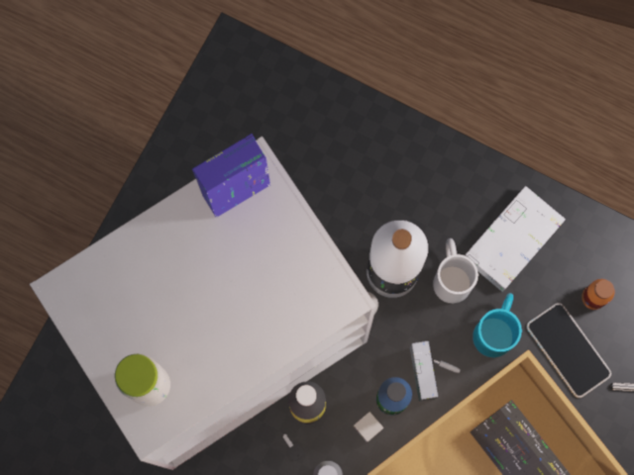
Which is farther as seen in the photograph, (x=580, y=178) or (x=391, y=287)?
(x=580, y=178)

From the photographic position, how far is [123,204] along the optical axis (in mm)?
2504

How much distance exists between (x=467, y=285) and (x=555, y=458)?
13.03 inches

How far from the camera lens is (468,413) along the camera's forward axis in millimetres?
2430

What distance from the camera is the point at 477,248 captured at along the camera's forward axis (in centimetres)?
244.7

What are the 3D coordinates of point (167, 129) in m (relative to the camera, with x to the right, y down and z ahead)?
(-0.262, -0.191, 2.529)

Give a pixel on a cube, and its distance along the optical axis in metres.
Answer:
(368,427), 2.394 metres

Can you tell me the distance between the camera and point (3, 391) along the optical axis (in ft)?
10.726

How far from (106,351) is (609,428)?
35.56 inches

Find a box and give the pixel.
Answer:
[233, 175]

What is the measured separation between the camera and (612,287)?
7.804 ft

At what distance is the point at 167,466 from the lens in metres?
2.314

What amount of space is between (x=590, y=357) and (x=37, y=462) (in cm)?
95.2

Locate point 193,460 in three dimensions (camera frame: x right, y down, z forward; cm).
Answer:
(-20.7, 37.6, 242.0)

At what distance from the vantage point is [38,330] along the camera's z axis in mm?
3296

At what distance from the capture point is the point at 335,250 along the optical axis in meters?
2.045

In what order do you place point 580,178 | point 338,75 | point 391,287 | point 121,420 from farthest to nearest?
point 580,178
point 338,75
point 391,287
point 121,420

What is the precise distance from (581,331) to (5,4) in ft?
5.619

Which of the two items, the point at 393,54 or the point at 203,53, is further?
the point at 393,54
